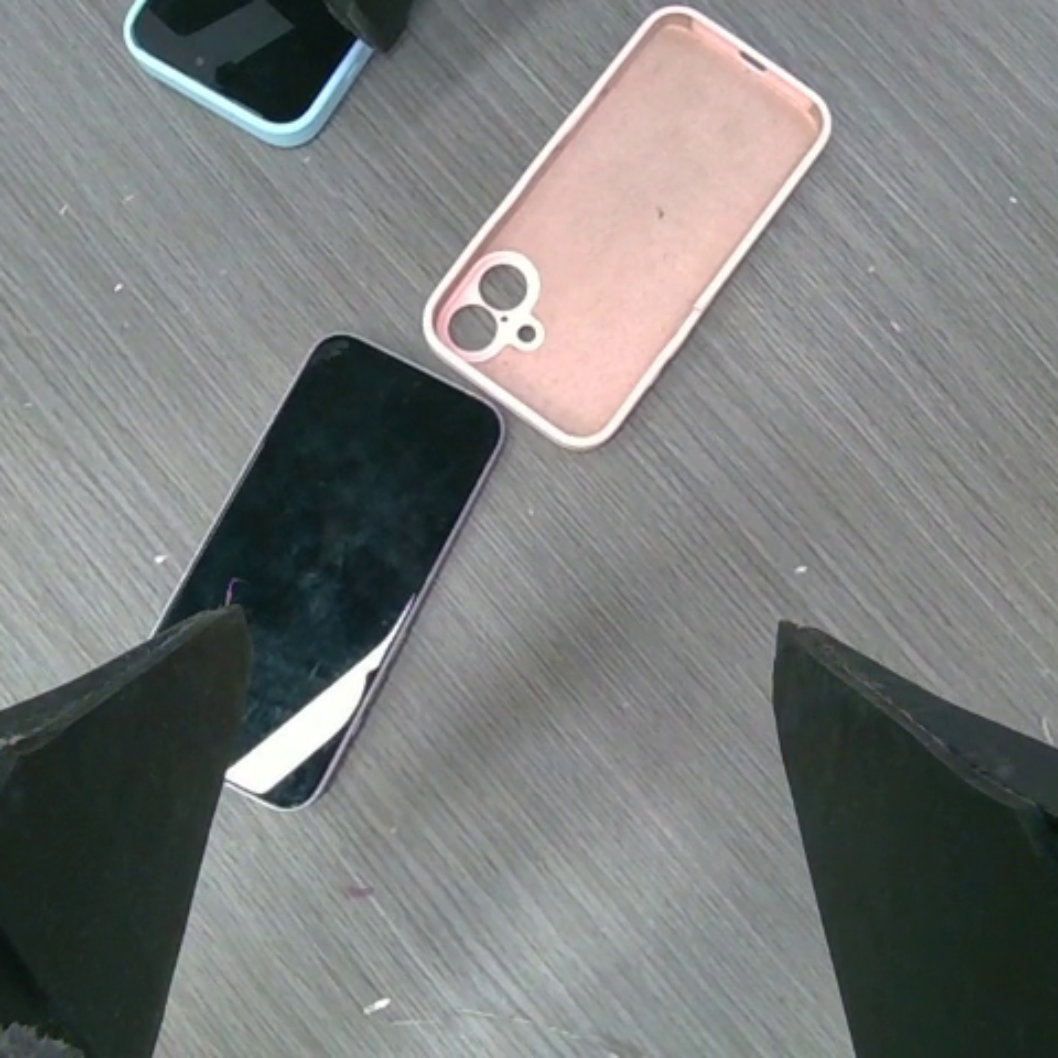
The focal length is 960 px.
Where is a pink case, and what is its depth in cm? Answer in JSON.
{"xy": [642, 221], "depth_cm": 32.7}
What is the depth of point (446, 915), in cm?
30.2
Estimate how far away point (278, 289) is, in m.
0.326
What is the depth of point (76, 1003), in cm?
9.6
